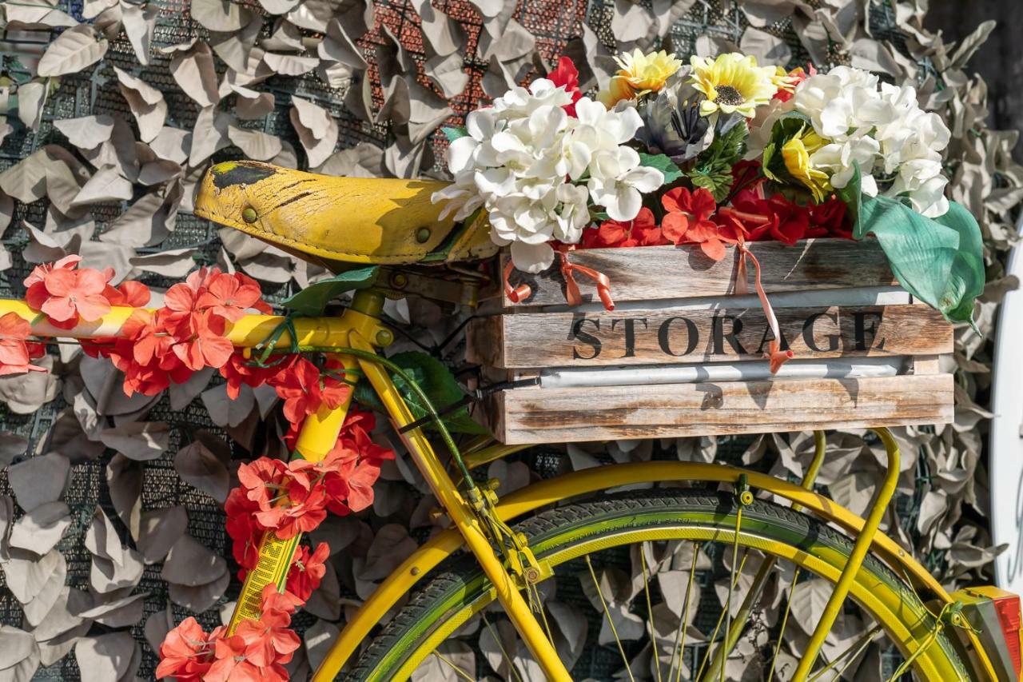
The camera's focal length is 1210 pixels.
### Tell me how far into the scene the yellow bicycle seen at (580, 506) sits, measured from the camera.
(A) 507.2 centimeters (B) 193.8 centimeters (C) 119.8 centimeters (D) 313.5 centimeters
C

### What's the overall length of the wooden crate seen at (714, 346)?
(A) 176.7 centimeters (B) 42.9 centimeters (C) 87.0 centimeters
B

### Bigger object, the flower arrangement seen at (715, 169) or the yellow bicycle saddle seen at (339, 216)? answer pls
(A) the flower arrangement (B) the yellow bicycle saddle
A

